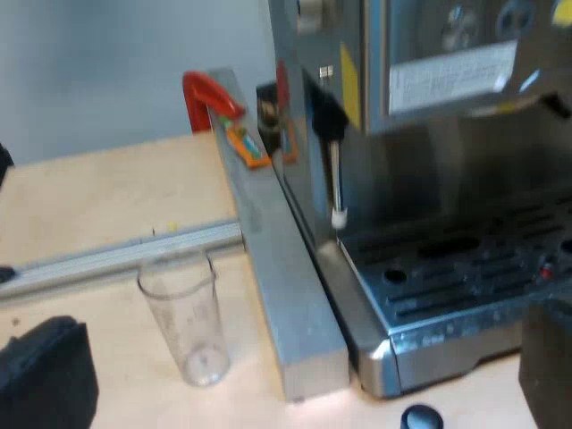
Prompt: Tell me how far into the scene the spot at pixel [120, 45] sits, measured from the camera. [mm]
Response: 1062 mm

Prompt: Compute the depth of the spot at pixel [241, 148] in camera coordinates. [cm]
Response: 59.5 cm

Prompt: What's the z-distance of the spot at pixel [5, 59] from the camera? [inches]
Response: 41.0 in

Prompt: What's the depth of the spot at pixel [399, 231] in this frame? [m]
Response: 0.472 m

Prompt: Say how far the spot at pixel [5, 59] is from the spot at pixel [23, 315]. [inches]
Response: 28.9 in

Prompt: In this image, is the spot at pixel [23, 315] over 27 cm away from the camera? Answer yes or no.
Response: yes

